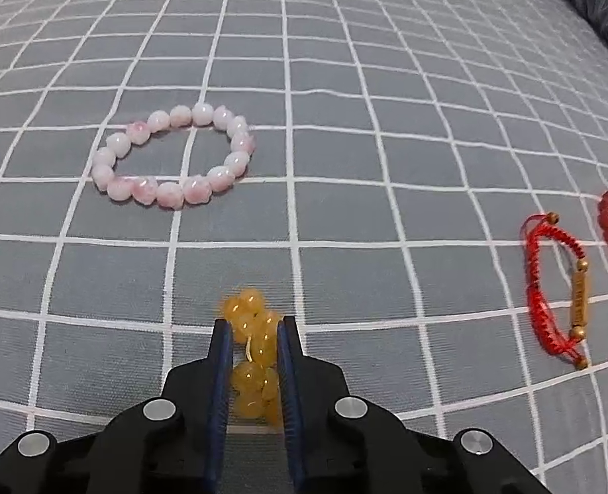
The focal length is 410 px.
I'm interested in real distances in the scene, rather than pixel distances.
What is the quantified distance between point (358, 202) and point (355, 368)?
0.079 m

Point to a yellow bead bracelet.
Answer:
(254, 365)

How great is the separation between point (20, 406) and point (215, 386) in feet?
0.303

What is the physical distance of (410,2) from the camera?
37.3cm

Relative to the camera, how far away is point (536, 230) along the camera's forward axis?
19.4 cm

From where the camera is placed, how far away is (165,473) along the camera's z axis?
59 millimetres

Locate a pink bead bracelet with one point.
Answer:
(177, 157)

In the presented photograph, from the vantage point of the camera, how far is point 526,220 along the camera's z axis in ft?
0.669

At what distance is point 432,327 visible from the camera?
0.161 m

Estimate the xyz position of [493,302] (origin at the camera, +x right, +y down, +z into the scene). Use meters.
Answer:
(0.087, 0.025, 0.172)

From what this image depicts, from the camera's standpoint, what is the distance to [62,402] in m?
0.118

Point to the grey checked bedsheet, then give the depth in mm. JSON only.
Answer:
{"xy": [322, 67], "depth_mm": 254}

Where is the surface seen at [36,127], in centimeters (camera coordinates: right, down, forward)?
(-14.7, -6.7, 18.4)

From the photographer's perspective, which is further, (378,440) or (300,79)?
(300,79)

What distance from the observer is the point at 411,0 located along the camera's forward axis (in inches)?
14.86

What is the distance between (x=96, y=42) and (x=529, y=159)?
313 millimetres

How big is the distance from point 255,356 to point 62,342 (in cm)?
7.6

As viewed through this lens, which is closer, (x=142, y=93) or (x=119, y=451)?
(x=119, y=451)

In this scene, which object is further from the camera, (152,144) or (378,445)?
(152,144)

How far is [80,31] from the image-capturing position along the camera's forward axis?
0.811ft
